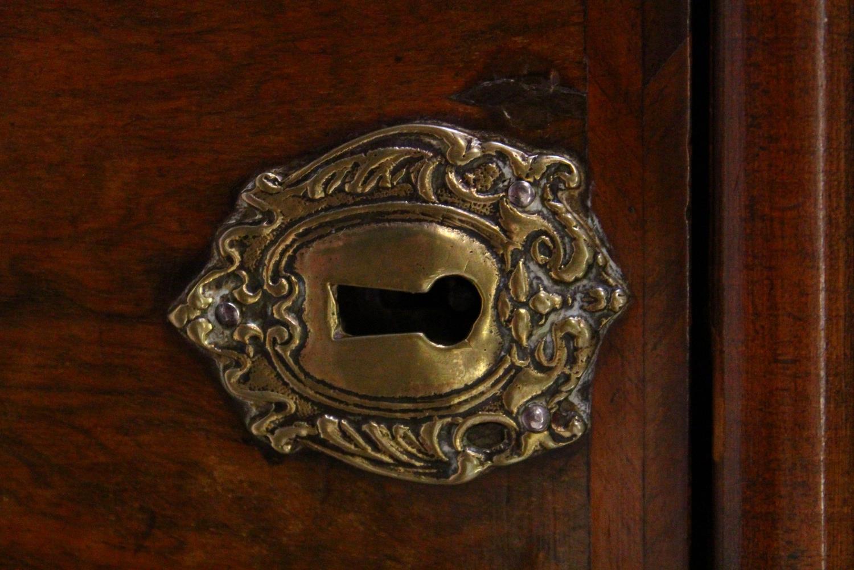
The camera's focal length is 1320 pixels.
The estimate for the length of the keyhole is 1.7 cm.
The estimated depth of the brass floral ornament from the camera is 15.5 cm.
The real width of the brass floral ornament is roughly 5.4 cm.
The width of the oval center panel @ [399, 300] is 2.3 cm.
